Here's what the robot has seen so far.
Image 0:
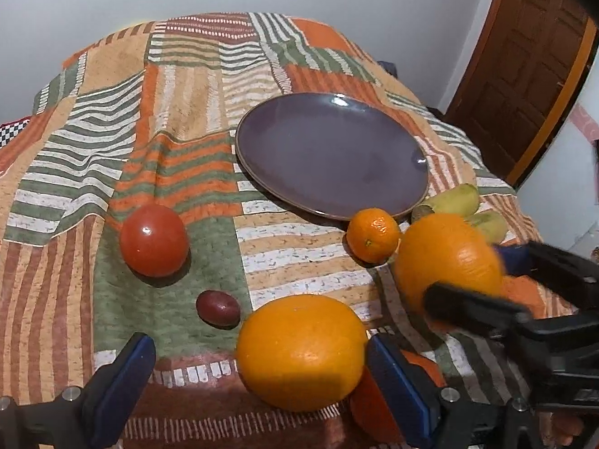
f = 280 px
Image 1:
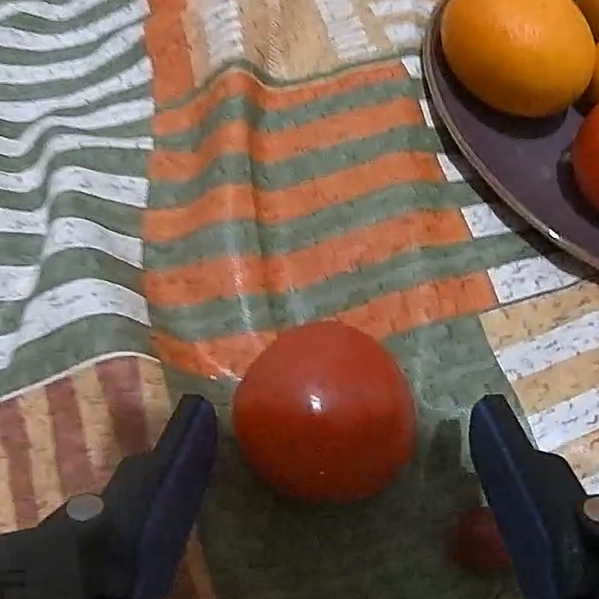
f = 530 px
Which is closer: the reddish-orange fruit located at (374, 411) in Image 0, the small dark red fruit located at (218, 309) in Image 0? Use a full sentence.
Of the two, the reddish-orange fruit located at (374, 411) in Image 0 and the small dark red fruit located at (218, 309) in Image 0, the one nearest the camera is the reddish-orange fruit.
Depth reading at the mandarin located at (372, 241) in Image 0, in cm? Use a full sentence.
The mandarin located at (372, 241) in Image 0 has a depth from the camera of 17.0 centimetres.
